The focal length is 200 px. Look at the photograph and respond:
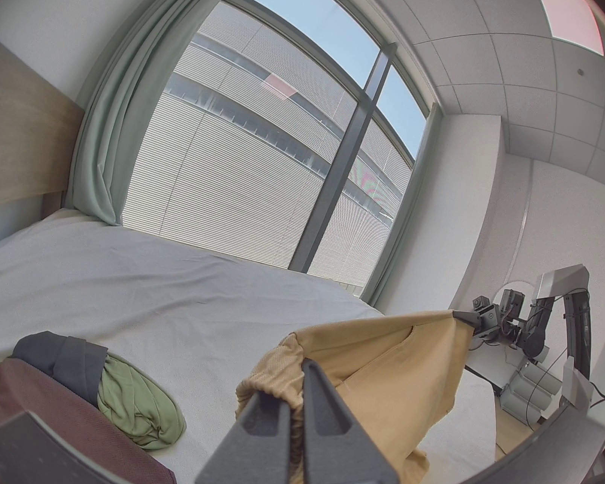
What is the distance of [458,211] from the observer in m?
1.739

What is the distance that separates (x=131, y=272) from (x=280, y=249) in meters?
1.129

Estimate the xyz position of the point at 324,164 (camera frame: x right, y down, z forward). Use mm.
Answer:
(182, -636, 1564)

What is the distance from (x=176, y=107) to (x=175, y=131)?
13.3 centimetres

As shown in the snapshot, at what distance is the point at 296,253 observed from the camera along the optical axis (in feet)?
5.340

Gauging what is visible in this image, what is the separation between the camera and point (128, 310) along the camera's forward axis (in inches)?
12.52

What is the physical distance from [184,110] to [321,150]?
1.022 meters

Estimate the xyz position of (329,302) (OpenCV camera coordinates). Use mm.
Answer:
(151, 337, 1053)

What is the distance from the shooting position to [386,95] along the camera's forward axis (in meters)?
1.700

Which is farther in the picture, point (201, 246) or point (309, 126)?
point (309, 126)

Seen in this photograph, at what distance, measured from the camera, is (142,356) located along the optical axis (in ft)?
0.796

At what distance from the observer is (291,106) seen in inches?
48.88

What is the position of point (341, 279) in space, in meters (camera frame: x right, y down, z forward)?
(0.391, 0.364, 1.900)

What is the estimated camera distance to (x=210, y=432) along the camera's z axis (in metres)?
0.185

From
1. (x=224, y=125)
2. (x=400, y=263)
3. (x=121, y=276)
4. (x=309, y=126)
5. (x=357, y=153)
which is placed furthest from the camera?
(x=400, y=263)

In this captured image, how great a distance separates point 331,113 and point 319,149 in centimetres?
34.5

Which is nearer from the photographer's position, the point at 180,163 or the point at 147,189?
the point at 147,189

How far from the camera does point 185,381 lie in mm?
250

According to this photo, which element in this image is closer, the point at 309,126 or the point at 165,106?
the point at 165,106

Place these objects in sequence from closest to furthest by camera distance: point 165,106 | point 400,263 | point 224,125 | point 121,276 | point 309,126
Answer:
point 121,276 < point 165,106 < point 224,125 < point 309,126 < point 400,263

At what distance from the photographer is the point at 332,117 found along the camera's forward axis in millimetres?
1480

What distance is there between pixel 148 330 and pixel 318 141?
1.579m

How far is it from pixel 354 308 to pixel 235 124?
1.335 m
